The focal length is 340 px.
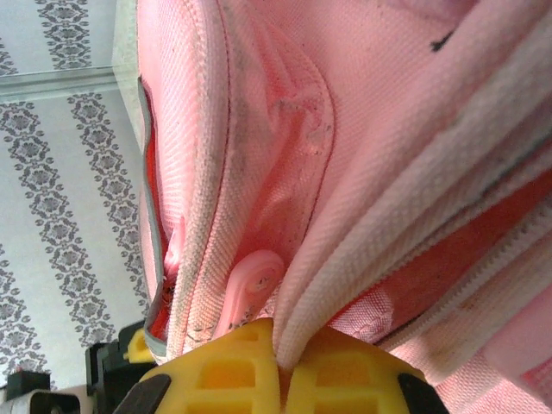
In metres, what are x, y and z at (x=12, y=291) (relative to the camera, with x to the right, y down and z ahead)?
(-0.524, 0.160, 0.667)

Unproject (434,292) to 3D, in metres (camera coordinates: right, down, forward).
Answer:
(0.037, 0.019, 0.079)

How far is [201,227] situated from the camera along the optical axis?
80mm

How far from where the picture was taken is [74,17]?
551mm

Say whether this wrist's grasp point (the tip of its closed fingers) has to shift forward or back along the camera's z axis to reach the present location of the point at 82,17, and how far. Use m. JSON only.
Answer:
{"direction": "forward", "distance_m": 0.462}

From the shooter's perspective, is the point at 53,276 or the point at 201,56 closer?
the point at 201,56

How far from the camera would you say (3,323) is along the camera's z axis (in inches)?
25.81

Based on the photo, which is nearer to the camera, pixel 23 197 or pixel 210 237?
pixel 210 237

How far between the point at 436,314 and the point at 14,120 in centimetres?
86.4

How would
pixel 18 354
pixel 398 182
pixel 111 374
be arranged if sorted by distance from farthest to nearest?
pixel 18 354 > pixel 111 374 > pixel 398 182

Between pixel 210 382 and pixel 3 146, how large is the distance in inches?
32.67

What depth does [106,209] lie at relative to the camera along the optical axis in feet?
2.48

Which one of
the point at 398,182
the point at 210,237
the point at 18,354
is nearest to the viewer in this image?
the point at 398,182

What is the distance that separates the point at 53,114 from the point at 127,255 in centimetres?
34.3

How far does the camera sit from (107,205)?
0.76m

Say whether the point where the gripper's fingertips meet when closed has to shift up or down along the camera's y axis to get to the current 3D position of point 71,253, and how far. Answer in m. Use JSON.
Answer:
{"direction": "down", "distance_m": 0.055}

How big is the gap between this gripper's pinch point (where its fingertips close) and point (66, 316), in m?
0.78

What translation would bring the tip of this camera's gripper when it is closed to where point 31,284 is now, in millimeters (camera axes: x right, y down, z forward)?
(-498, 114, 589)

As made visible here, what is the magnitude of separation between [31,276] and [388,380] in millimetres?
816

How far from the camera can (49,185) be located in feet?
2.33

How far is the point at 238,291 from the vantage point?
3.34 inches

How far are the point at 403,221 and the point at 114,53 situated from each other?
766mm

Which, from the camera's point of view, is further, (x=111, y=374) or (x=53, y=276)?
(x=53, y=276)

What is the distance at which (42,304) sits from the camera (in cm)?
68.7

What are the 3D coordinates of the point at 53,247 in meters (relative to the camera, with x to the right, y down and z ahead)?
(-0.468, 0.078, 0.704)

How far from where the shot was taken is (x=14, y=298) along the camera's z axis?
26.25 inches

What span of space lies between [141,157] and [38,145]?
0.668 ft
